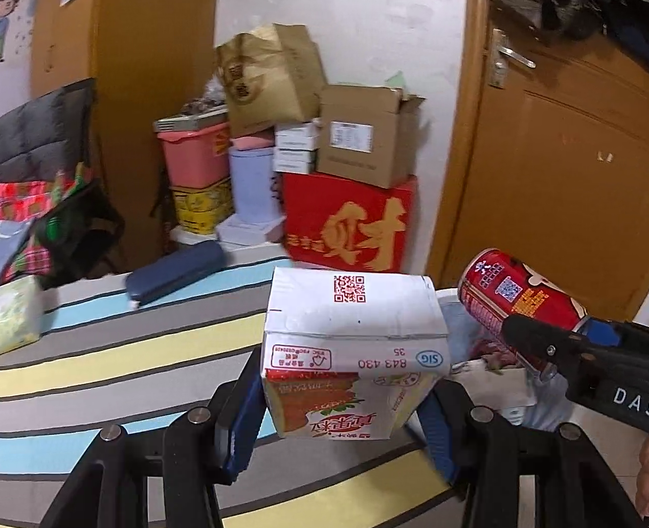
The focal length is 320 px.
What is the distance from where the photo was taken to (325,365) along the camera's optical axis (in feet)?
0.261

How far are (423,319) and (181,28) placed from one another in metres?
1.224

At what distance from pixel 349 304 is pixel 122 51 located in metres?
1.059

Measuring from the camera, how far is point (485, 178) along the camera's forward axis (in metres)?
0.812

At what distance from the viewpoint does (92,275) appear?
0.666 m

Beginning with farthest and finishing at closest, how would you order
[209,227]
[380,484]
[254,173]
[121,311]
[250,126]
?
[209,227], [254,173], [250,126], [121,311], [380,484]

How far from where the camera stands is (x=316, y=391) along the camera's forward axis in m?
0.085

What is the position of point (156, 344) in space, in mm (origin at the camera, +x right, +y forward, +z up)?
(-178, 291, -83)

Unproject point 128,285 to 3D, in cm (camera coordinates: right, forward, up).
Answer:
(-24.5, 33.6, -2.5)

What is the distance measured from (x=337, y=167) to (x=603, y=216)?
33.25 inches

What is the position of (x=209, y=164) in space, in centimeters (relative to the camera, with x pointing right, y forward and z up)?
(-37.5, 93.9, 32.1)

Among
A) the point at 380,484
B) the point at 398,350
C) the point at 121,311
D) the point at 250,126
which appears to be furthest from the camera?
the point at 250,126

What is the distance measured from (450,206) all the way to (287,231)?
527mm

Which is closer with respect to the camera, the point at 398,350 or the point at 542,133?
the point at 398,350

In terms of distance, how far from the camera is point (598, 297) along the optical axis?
0.789 meters

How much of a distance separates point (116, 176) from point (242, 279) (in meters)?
0.749

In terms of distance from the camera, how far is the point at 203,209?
3.280 ft

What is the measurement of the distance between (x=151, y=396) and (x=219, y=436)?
0.227 metres

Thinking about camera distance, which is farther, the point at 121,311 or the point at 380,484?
the point at 121,311

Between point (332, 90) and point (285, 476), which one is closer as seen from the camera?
point (285, 476)

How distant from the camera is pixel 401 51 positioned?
0.755 m

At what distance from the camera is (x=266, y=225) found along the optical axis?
0.997 metres

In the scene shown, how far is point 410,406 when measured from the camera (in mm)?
94
